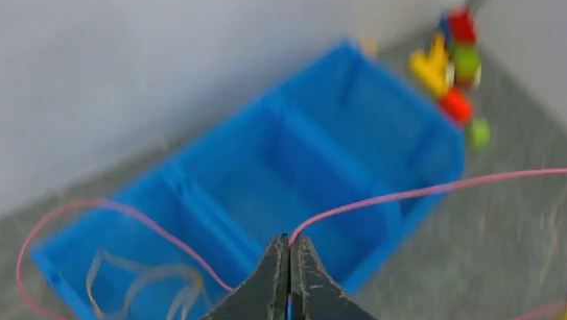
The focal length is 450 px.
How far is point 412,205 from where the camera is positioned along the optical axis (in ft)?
2.051

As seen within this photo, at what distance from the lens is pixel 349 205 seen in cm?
52.8

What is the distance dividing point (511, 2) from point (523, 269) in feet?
1.570

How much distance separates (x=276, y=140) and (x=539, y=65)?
0.534 metres

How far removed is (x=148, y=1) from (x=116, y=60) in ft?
0.244

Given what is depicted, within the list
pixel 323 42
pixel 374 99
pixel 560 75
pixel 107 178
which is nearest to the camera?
pixel 107 178

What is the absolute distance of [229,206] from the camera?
0.587m

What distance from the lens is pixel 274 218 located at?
588 mm

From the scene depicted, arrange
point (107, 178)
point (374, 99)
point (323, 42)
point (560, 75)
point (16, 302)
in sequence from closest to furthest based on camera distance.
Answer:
1. point (16, 302)
2. point (107, 178)
3. point (374, 99)
4. point (323, 42)
5. point (560, 75)

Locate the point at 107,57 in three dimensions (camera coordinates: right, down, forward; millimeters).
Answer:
(-180, -104, 471)

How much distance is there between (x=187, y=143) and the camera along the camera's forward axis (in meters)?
0.635

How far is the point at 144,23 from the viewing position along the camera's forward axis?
18.30 inches

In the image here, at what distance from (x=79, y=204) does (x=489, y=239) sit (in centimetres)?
54.9

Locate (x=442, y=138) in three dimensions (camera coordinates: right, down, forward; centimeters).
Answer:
(20.6, -2.8, 57.9)

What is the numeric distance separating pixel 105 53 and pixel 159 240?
222mm

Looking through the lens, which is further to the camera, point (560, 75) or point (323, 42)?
point (560, 75)

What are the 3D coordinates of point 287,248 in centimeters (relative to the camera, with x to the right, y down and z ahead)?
(0.1, 2.6, 13.0)

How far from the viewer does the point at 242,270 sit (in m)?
0.449

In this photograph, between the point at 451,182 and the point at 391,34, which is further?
the point at 391,34

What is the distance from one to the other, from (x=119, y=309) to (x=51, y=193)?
178 mm

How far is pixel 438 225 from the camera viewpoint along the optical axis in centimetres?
61.7

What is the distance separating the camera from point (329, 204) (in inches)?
22.57
